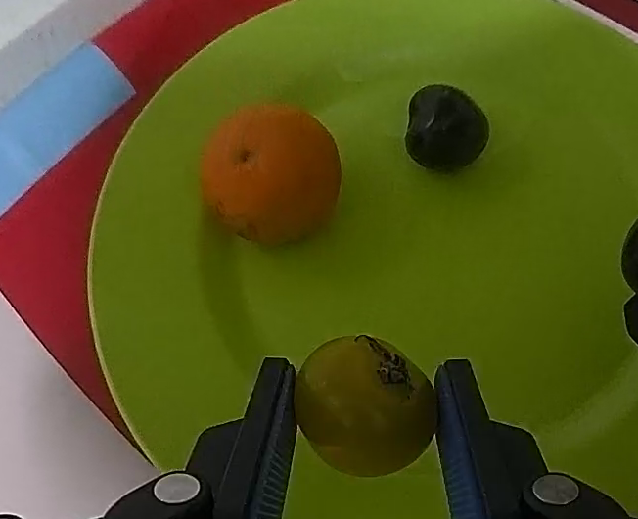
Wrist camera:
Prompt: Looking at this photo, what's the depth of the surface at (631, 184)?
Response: ~18.7 cm

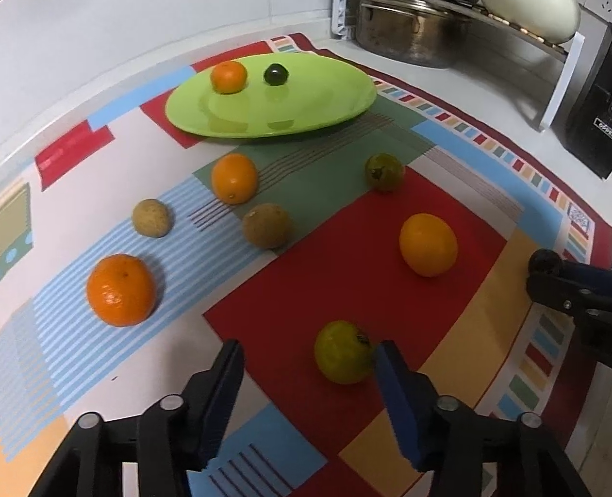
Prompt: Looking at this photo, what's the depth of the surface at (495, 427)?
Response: ~6.2 cm

